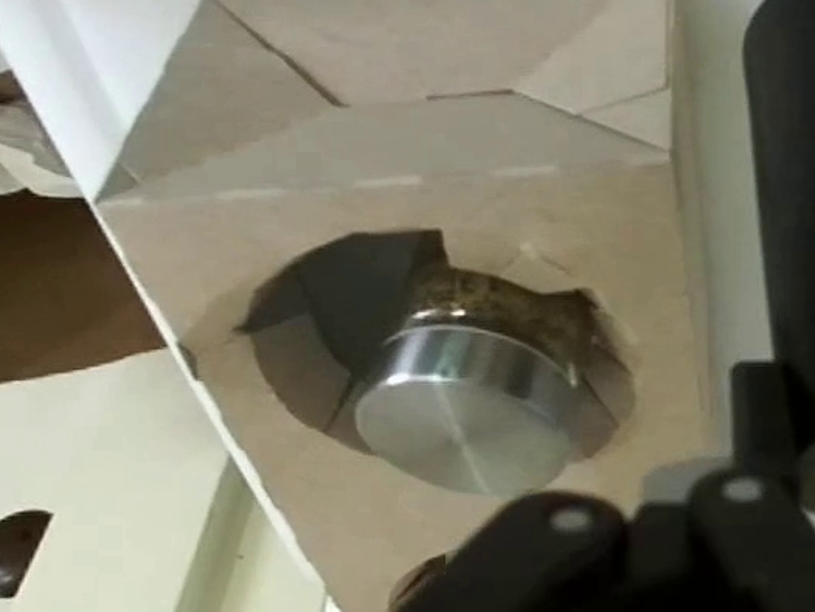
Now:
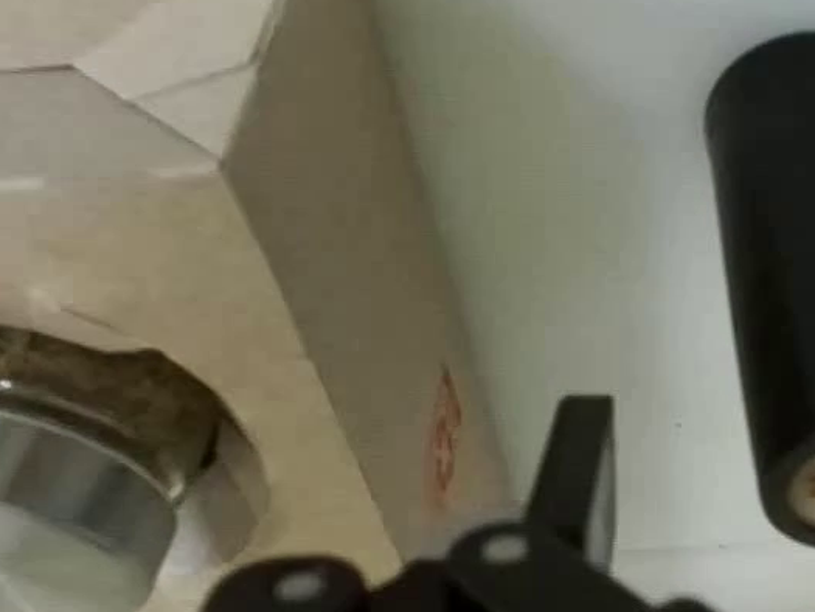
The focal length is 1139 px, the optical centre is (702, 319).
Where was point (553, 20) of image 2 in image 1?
out of view
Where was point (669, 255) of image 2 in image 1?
out of view
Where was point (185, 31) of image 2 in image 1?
[606, 65]
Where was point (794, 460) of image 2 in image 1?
moved
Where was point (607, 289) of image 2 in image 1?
out of view
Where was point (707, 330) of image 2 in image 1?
out of view
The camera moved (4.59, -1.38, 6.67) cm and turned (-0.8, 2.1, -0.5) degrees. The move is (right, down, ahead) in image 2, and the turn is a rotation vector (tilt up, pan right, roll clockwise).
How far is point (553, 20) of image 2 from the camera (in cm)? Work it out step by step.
In image 1: out of view, so can't triangulate
Depth ≈ 21.2 cm
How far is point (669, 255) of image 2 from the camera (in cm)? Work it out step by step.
In image 1: out of view, so can't triangulate
Depth ≈ 26.0 cm
